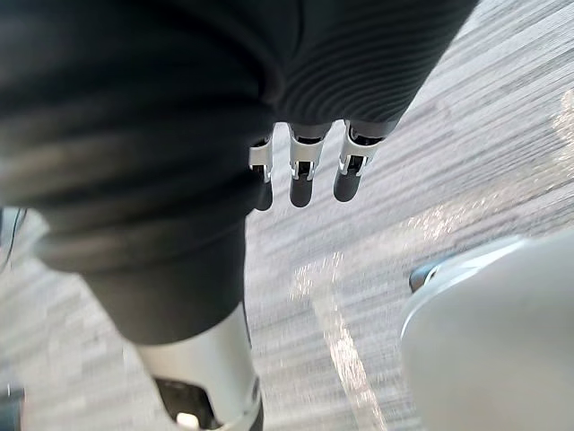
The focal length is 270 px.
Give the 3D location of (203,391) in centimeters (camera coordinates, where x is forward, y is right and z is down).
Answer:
(6.9, -2.0, 4.2)

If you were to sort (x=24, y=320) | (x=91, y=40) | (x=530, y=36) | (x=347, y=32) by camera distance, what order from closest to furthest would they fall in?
(x=91, y=40)
(x=347, y=32)
(x=530, y=36)
(x=24, y=320)

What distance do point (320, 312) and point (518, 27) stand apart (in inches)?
27.12

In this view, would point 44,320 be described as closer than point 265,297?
No

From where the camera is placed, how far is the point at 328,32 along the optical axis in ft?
0.20

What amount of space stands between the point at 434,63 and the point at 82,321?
3.664 feet

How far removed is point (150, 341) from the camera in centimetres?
6.3

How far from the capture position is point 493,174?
495 mm

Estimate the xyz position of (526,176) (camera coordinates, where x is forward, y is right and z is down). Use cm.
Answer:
(47.7, 43.3, -9.0)

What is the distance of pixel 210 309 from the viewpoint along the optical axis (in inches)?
2.47

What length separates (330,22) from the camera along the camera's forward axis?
0.06 metres

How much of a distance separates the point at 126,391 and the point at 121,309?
929mm

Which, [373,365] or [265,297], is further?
[265,297]

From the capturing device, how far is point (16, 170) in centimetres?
4.4

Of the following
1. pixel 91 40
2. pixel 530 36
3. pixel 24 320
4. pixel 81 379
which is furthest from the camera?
pixel 24 320

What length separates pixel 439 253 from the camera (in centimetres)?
50.9

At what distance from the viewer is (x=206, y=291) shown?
61mm

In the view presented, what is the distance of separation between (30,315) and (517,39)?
1.64 m

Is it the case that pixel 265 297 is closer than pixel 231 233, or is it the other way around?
pixel 231 233

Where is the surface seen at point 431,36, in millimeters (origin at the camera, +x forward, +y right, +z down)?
(68, 38, -48)

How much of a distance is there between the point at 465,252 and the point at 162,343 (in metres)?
0.56

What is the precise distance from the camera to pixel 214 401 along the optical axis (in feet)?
0.23

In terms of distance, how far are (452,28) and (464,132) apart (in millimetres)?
566
